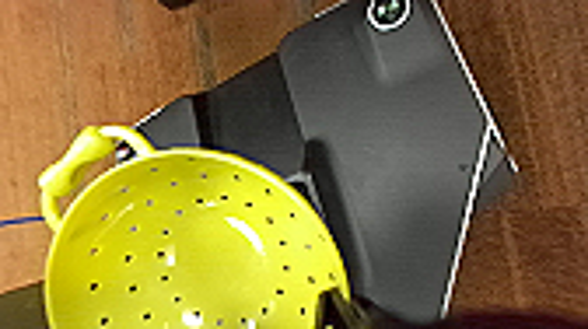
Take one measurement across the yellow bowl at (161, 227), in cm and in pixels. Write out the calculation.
Actual span ≈ 12.0 cm
Endpoints: (50, 227), (323, 227)
Span in the image = 323 − 50 = 273 px
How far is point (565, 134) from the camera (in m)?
0.570
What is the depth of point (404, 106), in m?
0.411
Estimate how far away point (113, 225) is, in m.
0.150
